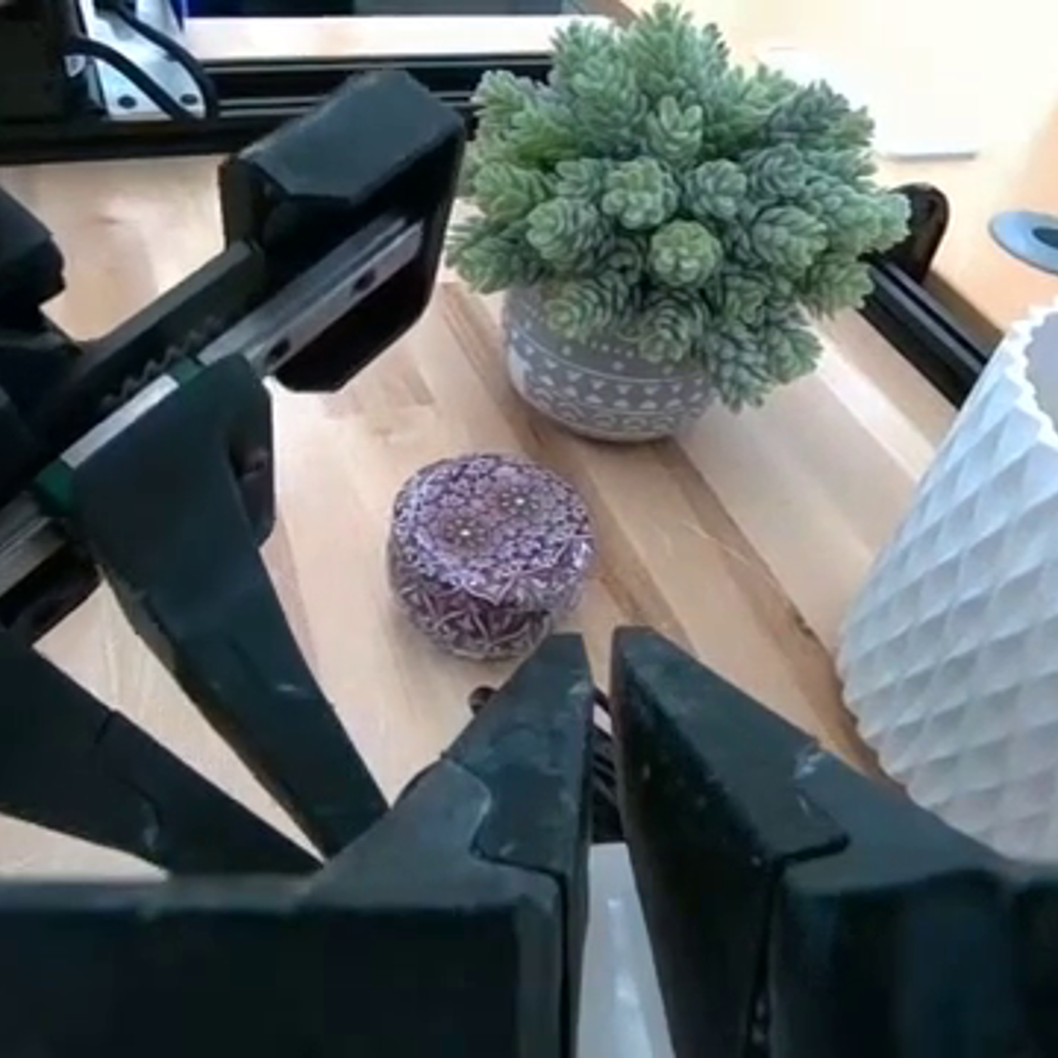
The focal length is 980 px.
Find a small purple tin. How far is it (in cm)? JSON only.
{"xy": [489, 551], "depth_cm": 27.3}
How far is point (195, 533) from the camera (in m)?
0.122
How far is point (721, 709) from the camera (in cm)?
8.5
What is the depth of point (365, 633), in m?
0.290
